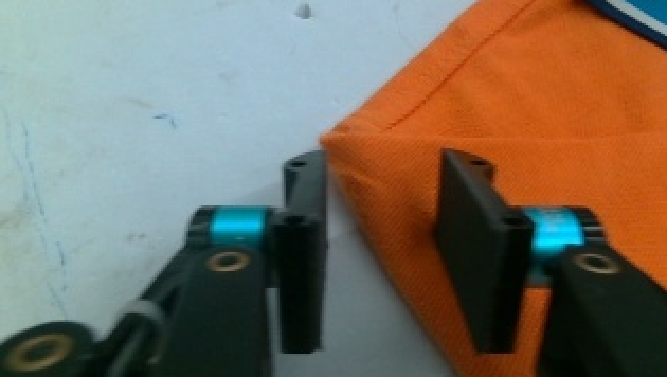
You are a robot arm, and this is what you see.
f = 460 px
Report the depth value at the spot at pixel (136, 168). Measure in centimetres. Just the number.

11.9

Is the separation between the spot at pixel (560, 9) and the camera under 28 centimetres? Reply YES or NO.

YES

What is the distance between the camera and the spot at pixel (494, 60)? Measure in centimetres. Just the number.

14.3

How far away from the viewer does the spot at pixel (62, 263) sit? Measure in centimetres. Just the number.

10.5

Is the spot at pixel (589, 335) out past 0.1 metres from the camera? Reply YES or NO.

NO

